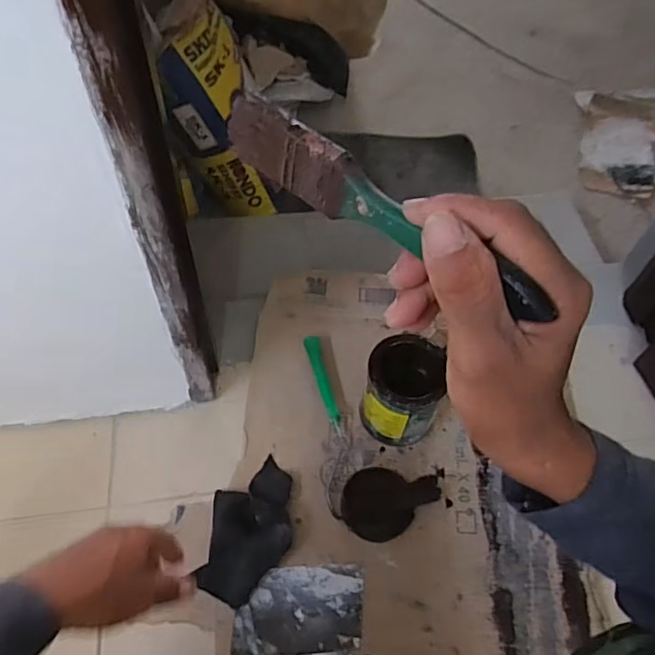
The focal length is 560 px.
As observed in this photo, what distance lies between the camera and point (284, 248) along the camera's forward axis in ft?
4.119

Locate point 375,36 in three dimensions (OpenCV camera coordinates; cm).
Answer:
(12.4, -75.9, 146.8)

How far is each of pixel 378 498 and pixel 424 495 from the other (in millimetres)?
60

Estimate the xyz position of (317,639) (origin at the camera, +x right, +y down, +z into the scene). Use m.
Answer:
(-0.012, 0.367, 0.662)

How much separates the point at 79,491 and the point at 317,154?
649 mm

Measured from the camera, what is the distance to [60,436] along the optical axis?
0.792 m

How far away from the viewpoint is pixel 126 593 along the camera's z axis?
14.91 inches

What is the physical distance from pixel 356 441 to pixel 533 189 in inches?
40.51

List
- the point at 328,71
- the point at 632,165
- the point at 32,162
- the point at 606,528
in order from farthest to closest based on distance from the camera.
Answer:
the point at 632,165
the point at 328,71
the point at 32,162
the point at 606,528

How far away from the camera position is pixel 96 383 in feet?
2.600

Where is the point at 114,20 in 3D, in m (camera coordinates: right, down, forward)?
(-0.139, -0.200, 0.367)

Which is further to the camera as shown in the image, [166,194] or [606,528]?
[166,194]

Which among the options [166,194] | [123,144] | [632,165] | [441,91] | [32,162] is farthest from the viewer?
[441,91]

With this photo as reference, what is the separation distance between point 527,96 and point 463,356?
5.186ft

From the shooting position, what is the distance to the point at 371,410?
76.6cm

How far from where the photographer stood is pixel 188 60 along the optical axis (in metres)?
1.059

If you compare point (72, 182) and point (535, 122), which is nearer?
point (72, 182)

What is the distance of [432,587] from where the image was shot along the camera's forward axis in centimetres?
70.1

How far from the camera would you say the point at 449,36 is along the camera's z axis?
6.198ft

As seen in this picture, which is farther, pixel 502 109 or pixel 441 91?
pixel 441 91

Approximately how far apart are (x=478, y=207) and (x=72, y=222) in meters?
0.654

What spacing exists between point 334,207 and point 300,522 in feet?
1.794

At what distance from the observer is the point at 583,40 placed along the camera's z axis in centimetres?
187.9
